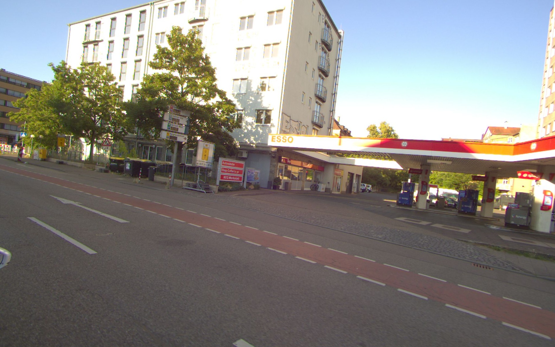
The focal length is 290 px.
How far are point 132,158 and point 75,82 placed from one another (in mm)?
8015

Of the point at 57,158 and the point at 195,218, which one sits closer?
the point at 195,218

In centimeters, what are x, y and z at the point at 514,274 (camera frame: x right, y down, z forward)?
(614, 233, 743)

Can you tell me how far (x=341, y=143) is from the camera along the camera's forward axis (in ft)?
65.0

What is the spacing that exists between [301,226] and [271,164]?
1402 cm

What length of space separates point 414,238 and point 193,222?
25.0 feet

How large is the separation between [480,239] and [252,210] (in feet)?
31.4

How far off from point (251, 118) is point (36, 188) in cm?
1676

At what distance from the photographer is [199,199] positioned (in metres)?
14.8

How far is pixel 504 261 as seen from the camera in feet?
27.4

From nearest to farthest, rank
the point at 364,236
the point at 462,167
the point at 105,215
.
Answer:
the point at 105,215
the point at 364,236
the point at 462,167

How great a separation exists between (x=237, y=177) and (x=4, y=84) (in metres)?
86.7

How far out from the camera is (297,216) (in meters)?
12.6

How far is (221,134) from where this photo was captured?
71.7ft

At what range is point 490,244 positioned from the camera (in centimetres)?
974

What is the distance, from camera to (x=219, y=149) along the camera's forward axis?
808 inches

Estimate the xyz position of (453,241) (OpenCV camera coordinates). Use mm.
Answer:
(6265, 2078, 10217)

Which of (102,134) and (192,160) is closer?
(192,160)

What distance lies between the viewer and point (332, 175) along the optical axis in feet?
112

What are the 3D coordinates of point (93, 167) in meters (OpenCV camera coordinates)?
(-18.11, -1.25, 27.87)

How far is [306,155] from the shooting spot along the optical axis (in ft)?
89.3

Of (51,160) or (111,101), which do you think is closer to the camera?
(111,101)

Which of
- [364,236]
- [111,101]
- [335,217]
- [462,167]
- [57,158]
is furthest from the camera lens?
[57,158]
